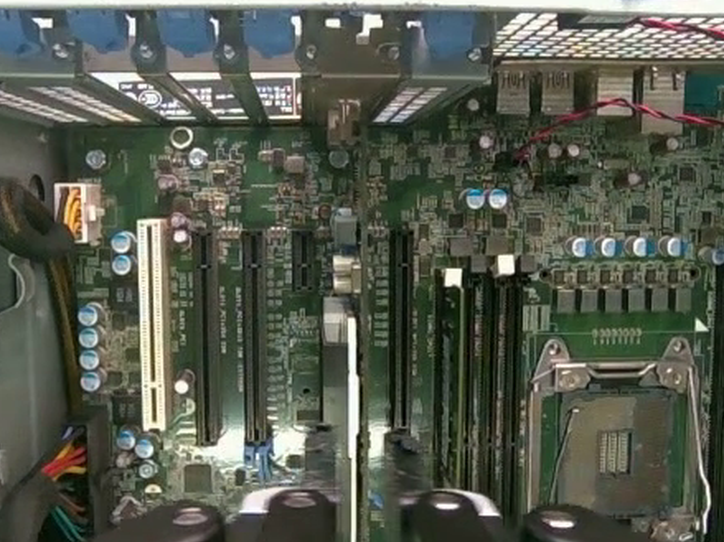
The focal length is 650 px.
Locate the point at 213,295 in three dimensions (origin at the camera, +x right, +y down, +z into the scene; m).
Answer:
(-0.062, 0.010, 0.269)

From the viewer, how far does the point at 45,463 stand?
0.23 m

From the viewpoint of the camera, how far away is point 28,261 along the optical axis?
0.22 metres

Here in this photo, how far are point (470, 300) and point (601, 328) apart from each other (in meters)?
0.06

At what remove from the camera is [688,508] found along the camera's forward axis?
29.8cm

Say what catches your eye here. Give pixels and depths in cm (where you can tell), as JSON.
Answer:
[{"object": "motherboard", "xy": [596, 228], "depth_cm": 28.2}, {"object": "gpu", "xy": [352, 422]}]

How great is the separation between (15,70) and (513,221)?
197 mm

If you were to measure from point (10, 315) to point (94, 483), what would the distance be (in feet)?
0.25

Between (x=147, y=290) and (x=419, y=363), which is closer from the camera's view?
(x=147, y=290)

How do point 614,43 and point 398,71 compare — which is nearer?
point 398,71

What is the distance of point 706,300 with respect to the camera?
290 millimetres

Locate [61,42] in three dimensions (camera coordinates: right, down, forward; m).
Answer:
(-0.073, -0.056, 0.152)

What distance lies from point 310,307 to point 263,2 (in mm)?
171

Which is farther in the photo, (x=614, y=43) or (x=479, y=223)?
(x=479, y=223)

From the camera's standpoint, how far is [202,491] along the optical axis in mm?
279

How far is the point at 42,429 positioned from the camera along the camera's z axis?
0.25 metres

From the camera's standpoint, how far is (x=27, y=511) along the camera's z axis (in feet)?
0.70

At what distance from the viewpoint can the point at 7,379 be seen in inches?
8.67
